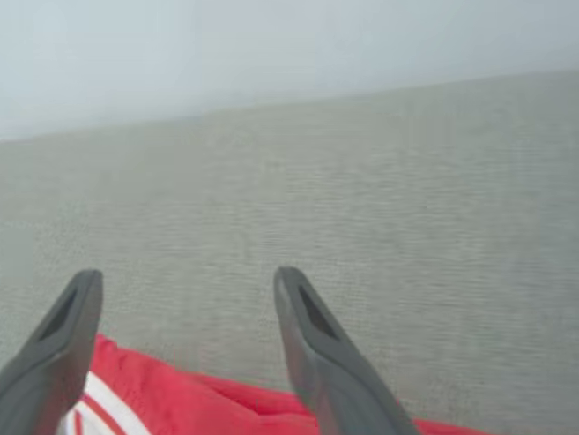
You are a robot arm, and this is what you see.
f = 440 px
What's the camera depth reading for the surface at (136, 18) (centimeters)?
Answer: 50.4 cm
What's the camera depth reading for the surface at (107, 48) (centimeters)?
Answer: 53.2 cm
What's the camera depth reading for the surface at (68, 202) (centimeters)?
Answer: 35.3 cm
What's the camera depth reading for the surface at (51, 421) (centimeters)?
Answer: 6.5 cm
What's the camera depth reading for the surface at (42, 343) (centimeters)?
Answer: 7.4 cm
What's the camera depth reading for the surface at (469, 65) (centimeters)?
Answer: 50.7 cm
